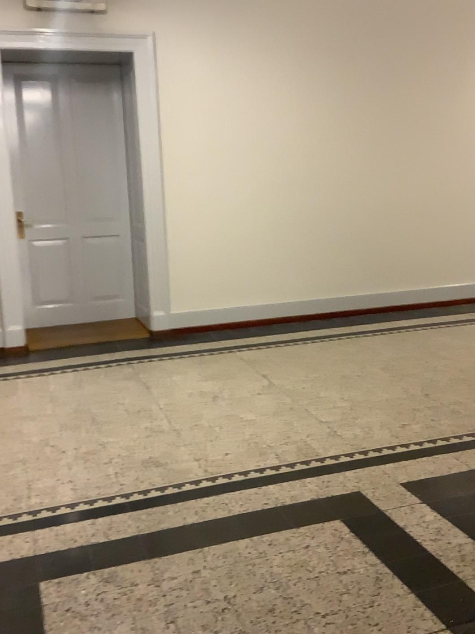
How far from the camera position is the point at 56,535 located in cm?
295

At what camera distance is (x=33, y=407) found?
175 inches

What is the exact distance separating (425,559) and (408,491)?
55 centimetres

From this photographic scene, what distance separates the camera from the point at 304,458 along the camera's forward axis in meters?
3.61

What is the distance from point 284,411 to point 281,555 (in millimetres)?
1562

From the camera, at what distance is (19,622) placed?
2.40 metres

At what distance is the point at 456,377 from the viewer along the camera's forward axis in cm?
480

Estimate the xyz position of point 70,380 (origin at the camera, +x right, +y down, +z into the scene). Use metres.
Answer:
(-1.14, 0.44, 4.94)

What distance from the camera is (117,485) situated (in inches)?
133

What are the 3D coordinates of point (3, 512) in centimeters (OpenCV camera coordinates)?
(-101, 84, 315)

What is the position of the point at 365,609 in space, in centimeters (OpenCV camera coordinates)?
(42, 96, 241)

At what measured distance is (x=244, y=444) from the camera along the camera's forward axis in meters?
3.80

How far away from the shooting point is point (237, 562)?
2.71 metres

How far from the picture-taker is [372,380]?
4.76 m
